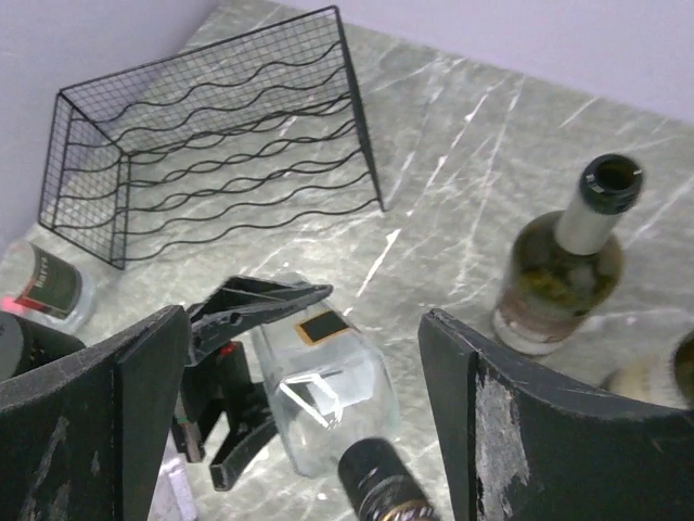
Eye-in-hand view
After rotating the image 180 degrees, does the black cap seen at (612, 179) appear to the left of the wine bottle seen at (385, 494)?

yes

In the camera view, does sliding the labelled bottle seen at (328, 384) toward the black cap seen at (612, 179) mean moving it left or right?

right

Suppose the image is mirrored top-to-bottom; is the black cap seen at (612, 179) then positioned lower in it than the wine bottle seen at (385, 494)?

yes

